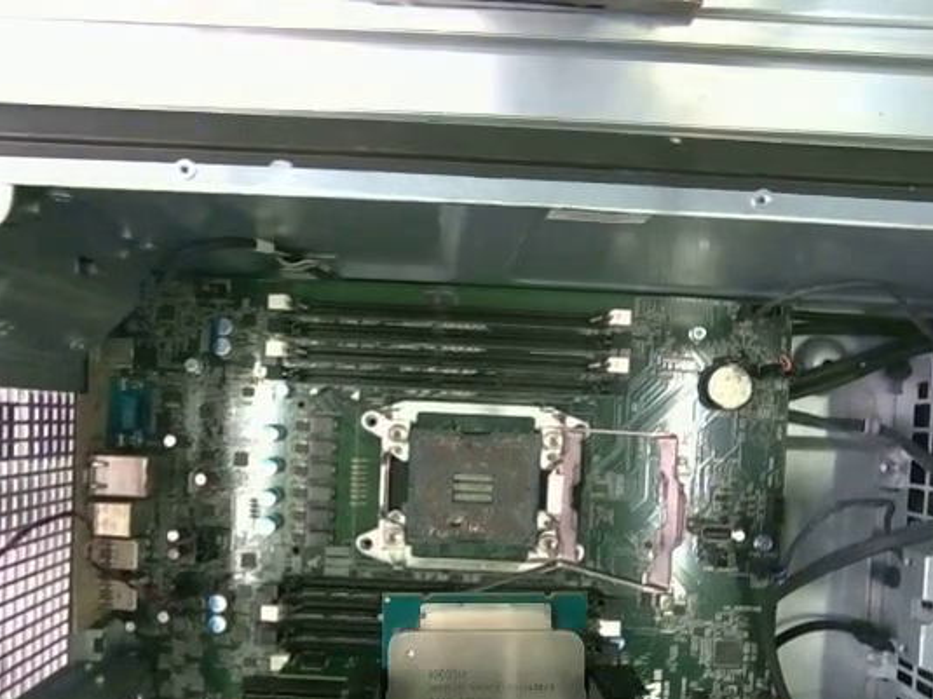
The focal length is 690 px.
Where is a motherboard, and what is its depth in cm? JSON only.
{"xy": [347, 443], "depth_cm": 31.5}
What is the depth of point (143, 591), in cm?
31.3
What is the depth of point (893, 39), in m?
0.336
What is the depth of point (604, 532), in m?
0.318
